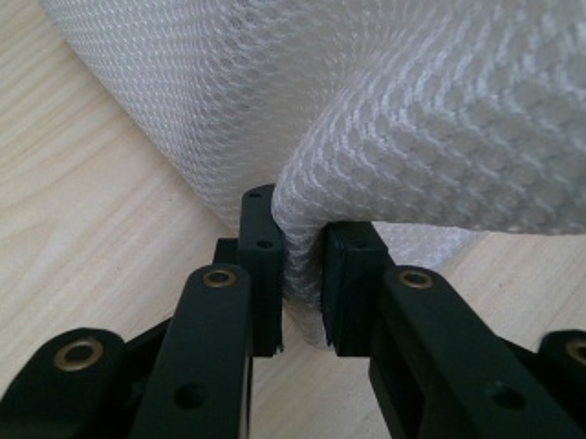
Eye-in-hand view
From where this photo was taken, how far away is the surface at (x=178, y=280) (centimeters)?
About 14.6 centimeters from the camera.
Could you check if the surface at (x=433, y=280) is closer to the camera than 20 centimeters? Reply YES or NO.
YES
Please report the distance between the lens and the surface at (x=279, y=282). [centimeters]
Approximately 8.3 centimeters.
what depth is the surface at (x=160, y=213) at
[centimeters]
15.3 centimeters, roughly.
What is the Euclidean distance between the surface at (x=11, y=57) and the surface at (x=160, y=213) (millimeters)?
roughly 104 millimeters
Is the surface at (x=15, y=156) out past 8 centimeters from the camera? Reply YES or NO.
YES
